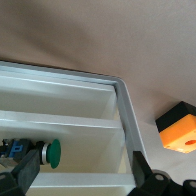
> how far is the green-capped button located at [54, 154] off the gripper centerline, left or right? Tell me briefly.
Close to 4.5 centimeters to the left.
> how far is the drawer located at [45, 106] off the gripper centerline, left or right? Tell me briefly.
Close to 7.5 centimeters to the left.
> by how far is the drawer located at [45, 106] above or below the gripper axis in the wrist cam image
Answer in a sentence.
It's 4.2 centimeters up.
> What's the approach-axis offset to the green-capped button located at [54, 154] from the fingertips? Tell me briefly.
About 4.4 centimeters along the axis.
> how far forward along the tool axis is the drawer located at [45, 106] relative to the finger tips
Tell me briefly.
About 10.9 centimeters, forward only.
